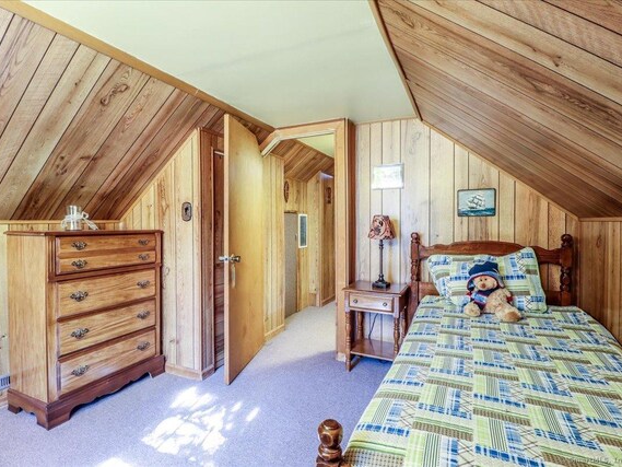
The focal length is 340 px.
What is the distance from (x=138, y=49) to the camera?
1.83m

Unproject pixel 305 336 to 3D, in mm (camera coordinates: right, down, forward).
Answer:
(-64, 1177, 3863)

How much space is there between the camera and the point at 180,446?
194 centimetres

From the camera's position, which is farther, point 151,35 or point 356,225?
point 356,225

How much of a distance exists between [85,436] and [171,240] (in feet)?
4.91

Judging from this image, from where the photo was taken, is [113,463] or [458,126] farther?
[458,126]

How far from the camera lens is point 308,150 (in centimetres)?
445

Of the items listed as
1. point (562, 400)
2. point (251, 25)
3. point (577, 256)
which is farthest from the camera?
point (577, 256)

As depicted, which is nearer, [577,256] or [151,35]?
[151,35]

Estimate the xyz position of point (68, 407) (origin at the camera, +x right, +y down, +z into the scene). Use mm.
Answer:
(-1603, 1148, 2208)

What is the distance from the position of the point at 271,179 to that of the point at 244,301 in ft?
5.22

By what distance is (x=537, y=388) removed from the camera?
50.0 inches

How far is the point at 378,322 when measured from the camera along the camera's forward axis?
128 inches

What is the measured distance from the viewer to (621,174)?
61.2 inches

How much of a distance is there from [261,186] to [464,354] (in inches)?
94.2

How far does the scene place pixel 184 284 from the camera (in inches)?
114

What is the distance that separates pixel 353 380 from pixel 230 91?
244cm

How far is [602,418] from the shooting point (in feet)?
3.53

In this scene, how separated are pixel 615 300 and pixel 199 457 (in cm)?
264

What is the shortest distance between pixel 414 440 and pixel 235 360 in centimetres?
208

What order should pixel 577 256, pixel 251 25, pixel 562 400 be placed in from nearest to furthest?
pixel 562 400, pixel 251 25, pixel 577 256

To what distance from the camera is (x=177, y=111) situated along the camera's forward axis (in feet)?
8.18

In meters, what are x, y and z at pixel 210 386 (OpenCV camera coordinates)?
(-0.80, 1.22, 2.67)
